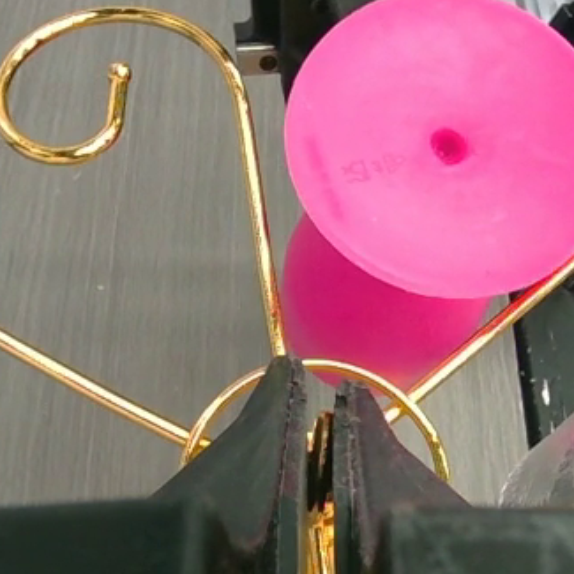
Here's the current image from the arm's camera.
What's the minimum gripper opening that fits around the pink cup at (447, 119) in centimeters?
Approx. 7.4 centimeters
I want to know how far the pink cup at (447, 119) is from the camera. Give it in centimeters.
Approx. 17.4 centimeters
